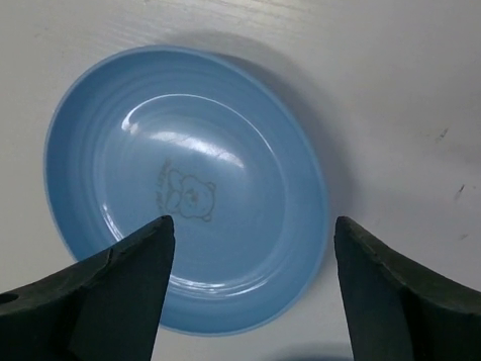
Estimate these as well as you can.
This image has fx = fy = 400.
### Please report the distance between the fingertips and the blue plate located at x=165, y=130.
About 14 cm straight-line.

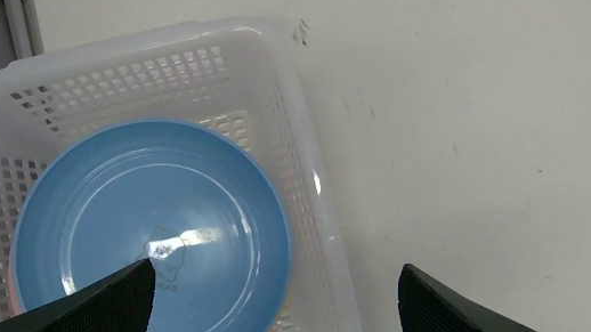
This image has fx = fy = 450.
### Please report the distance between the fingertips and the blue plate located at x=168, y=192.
About 22 cm straight-line.

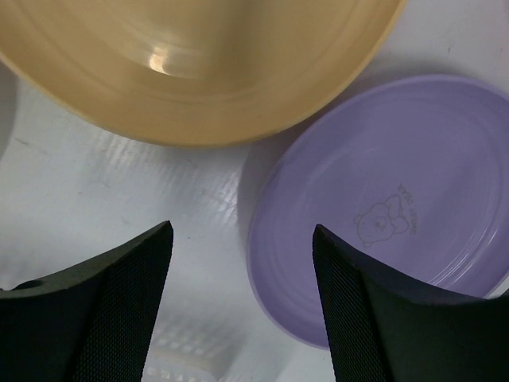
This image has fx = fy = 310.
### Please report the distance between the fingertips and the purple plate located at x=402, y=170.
About 12 cm straight-line.

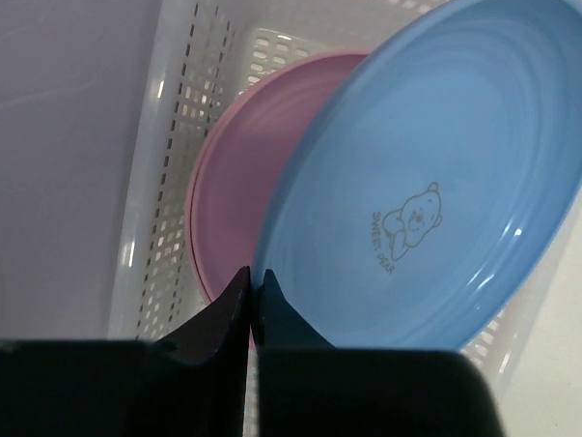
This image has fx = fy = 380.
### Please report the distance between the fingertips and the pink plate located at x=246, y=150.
About 9 cm straight-line.

